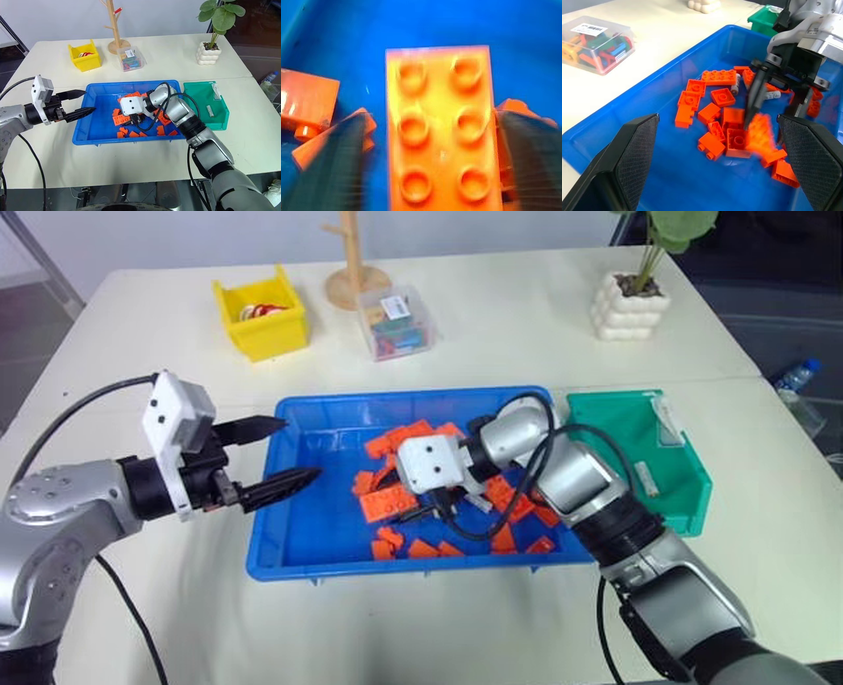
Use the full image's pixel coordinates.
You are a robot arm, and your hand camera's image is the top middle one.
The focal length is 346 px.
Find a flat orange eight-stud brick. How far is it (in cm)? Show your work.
Pixel: (444, 172)
Edge pixels: (389, 160), (497, 158)
Size in the image = sqrt((497 - 389)^2 + (160 - 158)^2) = 108 px
Actual size: about 3.0 cm
Depth = focal length * actual size / size in the image = 346 * 3.0 / 108 = 9.6 cm
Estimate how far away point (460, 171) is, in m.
0.093
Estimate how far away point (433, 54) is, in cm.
10.3
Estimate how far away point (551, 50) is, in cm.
18.3
